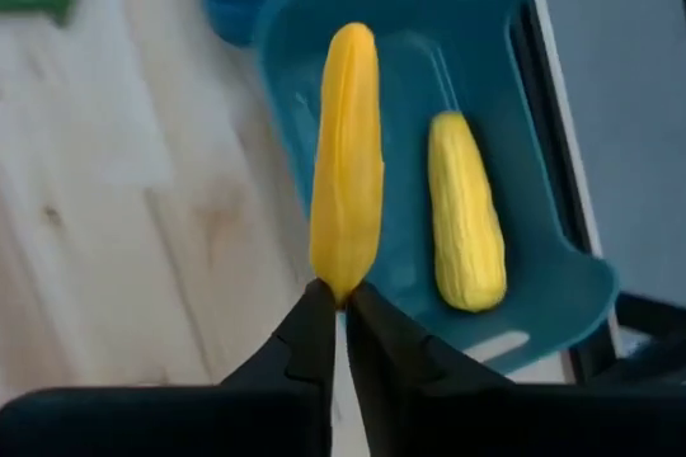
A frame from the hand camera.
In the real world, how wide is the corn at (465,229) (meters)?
0.036 m

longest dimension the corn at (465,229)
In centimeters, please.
12.4 cm

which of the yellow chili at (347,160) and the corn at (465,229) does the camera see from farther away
the corn

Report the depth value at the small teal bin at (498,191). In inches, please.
10.4 in

